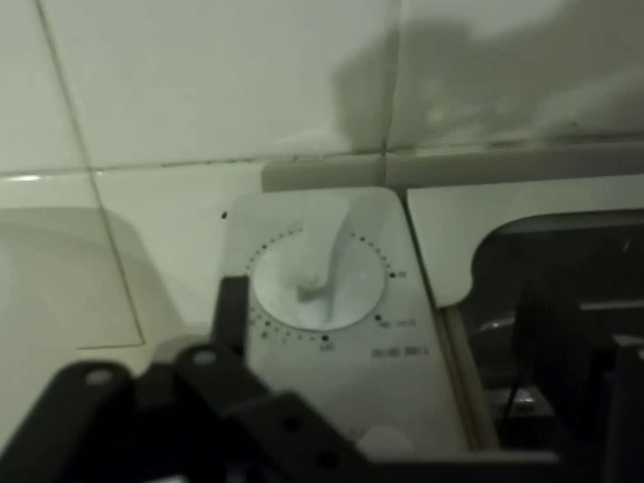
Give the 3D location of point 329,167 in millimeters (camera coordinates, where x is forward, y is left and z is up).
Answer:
(251, -2, 29)

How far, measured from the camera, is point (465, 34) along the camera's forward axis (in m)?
0.22

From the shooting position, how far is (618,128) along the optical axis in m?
0.25

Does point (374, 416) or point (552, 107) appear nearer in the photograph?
point (374, 416)

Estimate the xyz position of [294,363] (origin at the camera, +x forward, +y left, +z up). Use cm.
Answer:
(17.6, 0.8, -3.3)

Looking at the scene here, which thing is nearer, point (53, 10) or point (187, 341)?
point (53, 10)

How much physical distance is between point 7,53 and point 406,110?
13.8 centimetres

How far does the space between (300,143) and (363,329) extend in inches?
3.42

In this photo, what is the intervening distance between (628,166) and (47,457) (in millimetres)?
244

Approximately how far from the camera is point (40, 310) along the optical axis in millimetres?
236

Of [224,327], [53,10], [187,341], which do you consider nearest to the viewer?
[224,327]

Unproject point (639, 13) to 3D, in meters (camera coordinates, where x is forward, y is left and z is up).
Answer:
(0.218, -0.102, 0.074)

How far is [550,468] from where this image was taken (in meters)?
0.10

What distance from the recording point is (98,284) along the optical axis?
288mm

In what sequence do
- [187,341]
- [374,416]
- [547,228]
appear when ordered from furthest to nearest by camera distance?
[187,341], [547,228], [374,416]

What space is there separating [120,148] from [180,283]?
79 millimetres

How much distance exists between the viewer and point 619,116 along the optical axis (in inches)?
9.73

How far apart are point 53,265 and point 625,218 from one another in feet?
0.74

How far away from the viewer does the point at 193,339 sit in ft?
1.05

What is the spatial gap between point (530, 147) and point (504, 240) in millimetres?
53

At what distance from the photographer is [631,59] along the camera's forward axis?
0.23 meters

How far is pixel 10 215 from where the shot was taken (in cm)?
25.5

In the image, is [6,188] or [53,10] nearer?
[53,10]
